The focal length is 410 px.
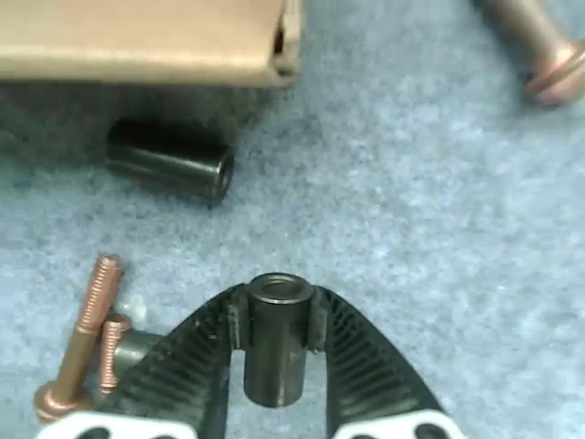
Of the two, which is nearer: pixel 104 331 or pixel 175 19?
pixel 175 19

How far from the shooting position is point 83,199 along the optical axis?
0.140 metres

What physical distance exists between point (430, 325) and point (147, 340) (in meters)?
0.101

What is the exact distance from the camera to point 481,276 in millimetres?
138

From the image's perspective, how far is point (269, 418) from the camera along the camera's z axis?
16.5 centimetres

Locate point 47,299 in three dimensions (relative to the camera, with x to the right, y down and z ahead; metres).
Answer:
(-0.095, 0.030, 0.154)

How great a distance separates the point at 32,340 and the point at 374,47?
6.47 inches

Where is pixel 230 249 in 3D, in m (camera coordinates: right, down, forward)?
(-0.025, 0.010, 0.142)

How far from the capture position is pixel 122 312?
15.4 centimetres

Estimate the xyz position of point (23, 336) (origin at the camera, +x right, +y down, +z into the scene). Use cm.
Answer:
(-10.9, 4.5, 16.1)

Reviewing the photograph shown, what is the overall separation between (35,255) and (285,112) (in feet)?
0.342

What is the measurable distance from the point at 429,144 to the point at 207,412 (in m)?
0.094

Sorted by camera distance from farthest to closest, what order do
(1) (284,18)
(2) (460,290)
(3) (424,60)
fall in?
(2) (460,290) > (3) (424,60) > (1) (284,18)

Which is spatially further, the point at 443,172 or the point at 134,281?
the point at 134,281

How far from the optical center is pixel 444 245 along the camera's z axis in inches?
5.32

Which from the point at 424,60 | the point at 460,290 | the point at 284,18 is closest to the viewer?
the point at 284,18

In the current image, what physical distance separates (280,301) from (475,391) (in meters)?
0.092

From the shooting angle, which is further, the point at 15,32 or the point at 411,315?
the point at 411,315

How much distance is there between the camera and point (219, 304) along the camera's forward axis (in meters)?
0.113

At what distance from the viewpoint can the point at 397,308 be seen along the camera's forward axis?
14.4cm

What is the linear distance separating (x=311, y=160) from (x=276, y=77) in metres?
0.057

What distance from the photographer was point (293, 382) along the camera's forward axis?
11.8cm

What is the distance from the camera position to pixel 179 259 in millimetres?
145
